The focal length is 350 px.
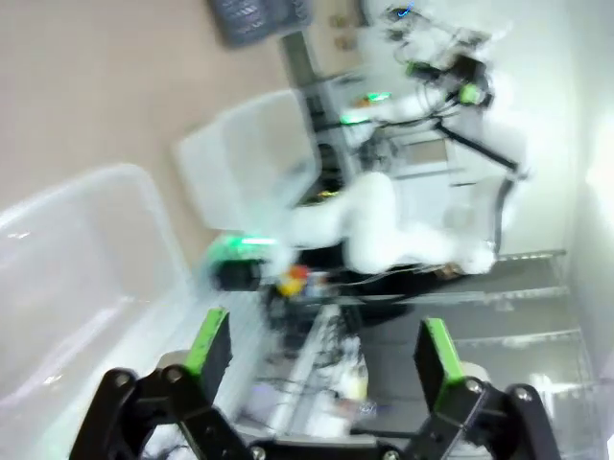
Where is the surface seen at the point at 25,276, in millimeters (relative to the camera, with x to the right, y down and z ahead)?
(-334, 48, 330)

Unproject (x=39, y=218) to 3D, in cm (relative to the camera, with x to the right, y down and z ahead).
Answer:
(-33.4, -2.5, 36.1)

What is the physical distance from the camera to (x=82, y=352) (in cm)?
38.9

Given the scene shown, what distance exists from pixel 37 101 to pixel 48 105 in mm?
18

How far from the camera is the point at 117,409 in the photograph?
80 mm

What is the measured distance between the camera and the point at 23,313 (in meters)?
0.318

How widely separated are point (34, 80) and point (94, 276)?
0.292 metres

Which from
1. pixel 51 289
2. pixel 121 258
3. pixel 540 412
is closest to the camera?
pixel 540 412

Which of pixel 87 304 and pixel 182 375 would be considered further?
pixel 87 304

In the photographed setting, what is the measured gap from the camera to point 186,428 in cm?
8.0

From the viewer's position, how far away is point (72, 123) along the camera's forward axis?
1.280ft

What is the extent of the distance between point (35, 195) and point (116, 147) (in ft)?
0.485

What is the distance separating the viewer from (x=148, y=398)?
8.9 cm

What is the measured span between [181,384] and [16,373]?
0.373 meters

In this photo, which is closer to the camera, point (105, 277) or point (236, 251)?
point (105, 277)

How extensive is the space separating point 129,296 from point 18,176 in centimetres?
25.1

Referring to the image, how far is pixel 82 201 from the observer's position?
0.426 metres

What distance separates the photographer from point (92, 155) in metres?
0.424

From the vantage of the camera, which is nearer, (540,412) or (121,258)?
(540,412)

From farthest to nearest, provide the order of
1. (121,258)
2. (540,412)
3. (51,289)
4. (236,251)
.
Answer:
1. (236,251)
2. (121,258)
3. (51,289)
4. (540,412)

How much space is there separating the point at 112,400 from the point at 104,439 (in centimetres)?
1.5

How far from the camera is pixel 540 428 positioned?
0.223 feet

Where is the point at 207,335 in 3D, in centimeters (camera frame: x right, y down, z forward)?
(-3.3, 3.6, 12.0)
